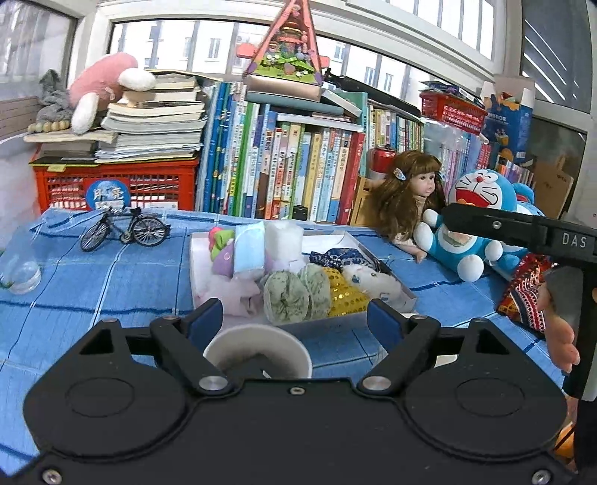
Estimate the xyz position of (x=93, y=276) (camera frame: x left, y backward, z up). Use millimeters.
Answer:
(303, -332, -61)

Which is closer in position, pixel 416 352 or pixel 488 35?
pixel 416 352

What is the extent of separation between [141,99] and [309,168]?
1.347 feet

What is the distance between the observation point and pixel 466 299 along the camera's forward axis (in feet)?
1.464

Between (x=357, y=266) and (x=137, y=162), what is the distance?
1.416 ft

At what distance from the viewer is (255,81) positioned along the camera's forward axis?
521 millimetres

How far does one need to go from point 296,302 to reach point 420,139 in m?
0.629

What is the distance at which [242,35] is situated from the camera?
2.189 ft

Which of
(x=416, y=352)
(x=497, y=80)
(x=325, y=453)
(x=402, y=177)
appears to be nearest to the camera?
(x=325, y=453)

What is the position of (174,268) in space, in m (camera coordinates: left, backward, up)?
(0.187, -0.396, -0.051)

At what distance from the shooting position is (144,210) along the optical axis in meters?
0.498

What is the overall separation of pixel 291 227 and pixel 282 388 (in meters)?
0.401

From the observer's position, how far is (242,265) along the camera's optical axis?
33.3 centimetres

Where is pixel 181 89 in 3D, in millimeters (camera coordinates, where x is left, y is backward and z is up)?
(226, -458, 285)

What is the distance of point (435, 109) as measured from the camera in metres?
0.698

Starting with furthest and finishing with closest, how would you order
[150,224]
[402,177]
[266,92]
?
[402,177], [266,92], [150,224]

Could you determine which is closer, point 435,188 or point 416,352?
point 416,352

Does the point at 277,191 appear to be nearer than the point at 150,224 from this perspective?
No

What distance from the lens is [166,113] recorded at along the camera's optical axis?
0.434 metres

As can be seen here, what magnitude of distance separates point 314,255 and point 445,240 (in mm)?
295

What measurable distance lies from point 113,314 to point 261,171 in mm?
421

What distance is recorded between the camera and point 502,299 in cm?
42.4

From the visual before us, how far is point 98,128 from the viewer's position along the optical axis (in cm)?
39.8
